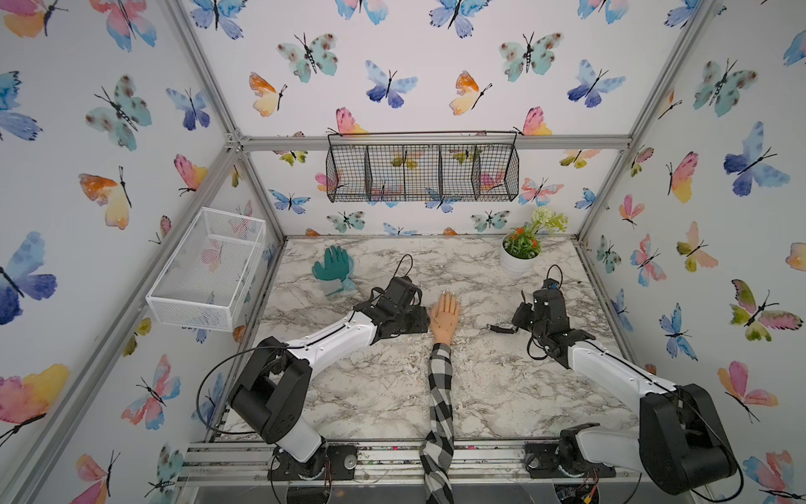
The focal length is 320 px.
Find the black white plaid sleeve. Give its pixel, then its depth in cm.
(440, 437), 74.5 cm
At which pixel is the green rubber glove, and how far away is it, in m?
(339, 264), 1.141 m
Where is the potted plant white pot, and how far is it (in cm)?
(521, 246), 99.8 cm
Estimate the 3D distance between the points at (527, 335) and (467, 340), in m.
0.190
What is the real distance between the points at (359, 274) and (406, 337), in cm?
30.5
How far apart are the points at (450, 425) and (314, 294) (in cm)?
59.6
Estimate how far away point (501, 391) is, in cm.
86.5
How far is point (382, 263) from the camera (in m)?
1.155
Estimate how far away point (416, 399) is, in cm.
85.1
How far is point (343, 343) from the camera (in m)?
0.546
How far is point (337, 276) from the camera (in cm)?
107.8
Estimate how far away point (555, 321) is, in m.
0.687
